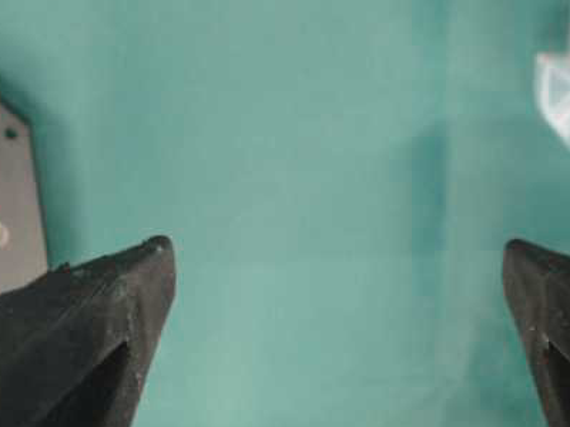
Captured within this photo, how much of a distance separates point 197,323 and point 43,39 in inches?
5.81

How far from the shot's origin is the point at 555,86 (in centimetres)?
37.3

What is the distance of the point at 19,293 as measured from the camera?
131 mm

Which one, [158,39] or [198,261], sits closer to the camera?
[158,39]

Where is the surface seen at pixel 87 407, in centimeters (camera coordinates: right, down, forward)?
(-3.0, 3.0, 13.9)

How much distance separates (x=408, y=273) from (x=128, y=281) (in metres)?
0.30

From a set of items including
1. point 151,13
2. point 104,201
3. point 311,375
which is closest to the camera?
point 151,13

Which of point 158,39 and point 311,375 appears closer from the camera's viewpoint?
point 158,39

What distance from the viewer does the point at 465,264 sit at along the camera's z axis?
426mm

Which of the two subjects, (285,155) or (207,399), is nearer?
(285,155)

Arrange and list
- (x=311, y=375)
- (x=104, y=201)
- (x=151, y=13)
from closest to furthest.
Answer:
(x=151, y=13) → (x=104, y=201) → (x=311, y=375)

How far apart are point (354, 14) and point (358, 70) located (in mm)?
24

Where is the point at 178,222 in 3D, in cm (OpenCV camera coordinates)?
(-4.8, 0.4, 41.5)

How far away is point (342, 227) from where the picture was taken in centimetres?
41.7

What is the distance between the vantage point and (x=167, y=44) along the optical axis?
38.4cm

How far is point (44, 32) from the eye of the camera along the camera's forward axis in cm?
38.2

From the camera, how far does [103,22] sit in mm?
381

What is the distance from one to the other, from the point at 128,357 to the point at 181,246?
0.900ft

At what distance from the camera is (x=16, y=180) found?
1.291 feet

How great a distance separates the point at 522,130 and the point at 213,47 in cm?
14.1

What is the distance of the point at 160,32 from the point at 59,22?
42 mm

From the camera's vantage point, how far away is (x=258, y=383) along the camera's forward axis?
1.470 ft

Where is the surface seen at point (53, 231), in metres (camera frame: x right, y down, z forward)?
(-0.104, 0.008, 0.414)
